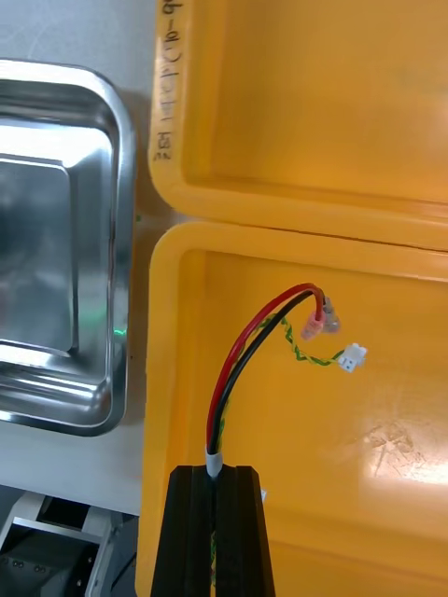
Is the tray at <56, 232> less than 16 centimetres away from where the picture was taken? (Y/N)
N
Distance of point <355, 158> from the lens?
I'd say 22.7 centimetres.
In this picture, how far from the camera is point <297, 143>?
The depth is 22.9 centimetres.
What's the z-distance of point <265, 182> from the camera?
23.9 centimetres, roughly.
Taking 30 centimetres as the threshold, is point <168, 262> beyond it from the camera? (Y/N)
N
